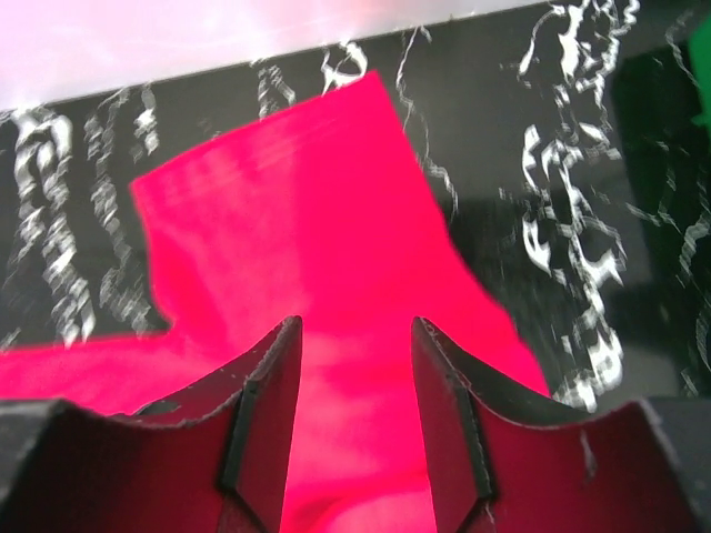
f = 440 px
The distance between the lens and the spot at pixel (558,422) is 63 mm.
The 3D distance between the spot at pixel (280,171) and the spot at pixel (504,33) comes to 152 mm.
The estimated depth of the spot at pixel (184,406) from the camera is 74 mm.
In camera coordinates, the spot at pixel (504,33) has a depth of 246 mm.
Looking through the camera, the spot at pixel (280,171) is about 266 mm away.
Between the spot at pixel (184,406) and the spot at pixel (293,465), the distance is 212 mm.
